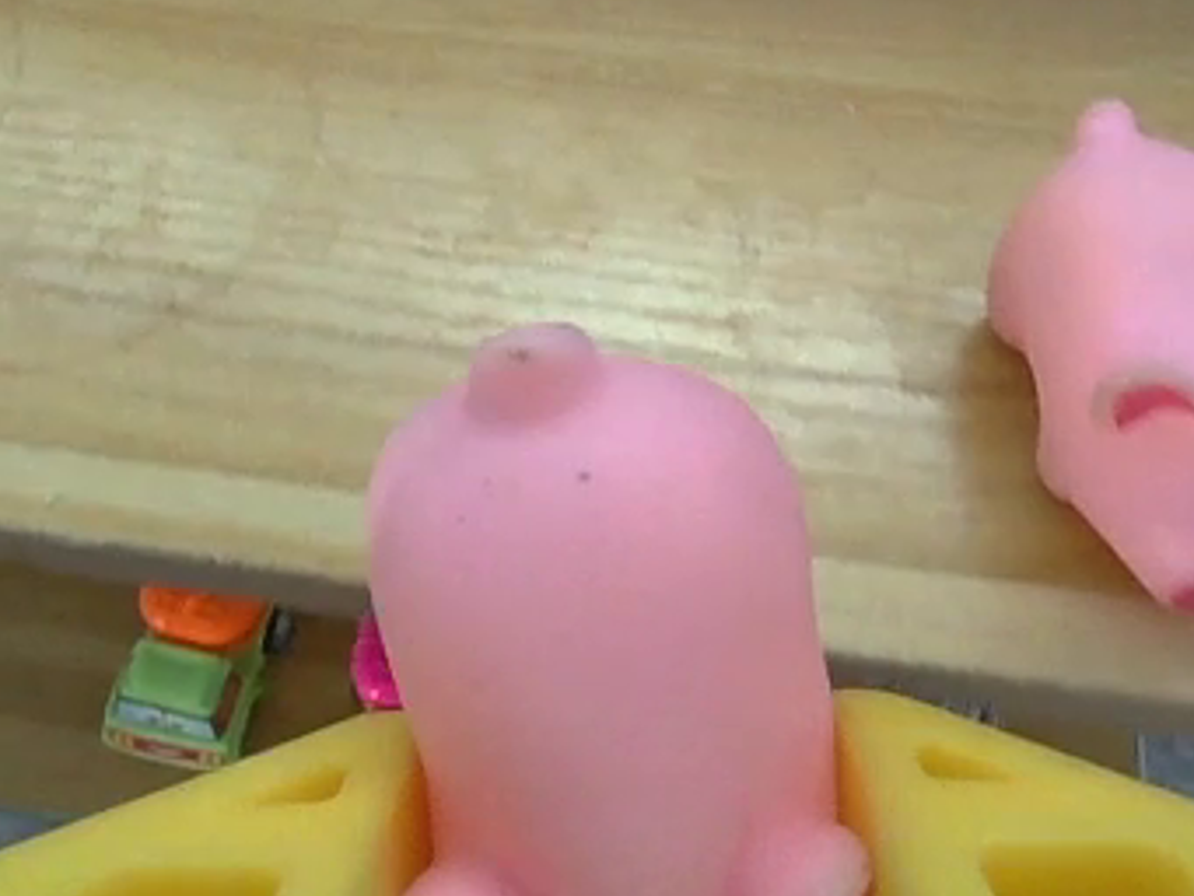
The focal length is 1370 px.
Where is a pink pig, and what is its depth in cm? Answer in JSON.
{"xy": [593, 673], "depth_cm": 7.7}
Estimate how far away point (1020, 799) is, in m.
0.075
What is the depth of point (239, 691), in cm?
28.9
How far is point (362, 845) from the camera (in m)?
0.072
